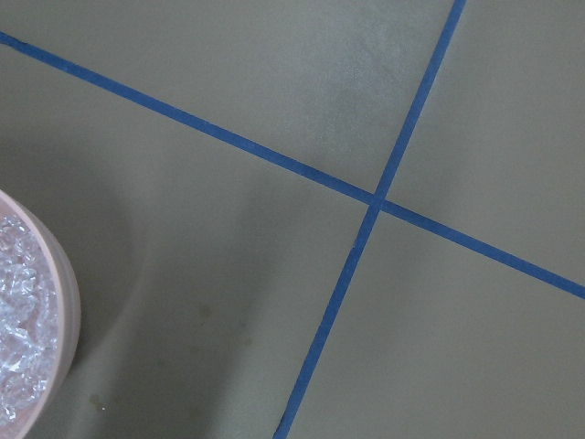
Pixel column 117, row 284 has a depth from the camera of 13.5 in.
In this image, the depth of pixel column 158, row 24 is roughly 14.5 in.
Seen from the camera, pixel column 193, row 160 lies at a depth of 14.1 in.
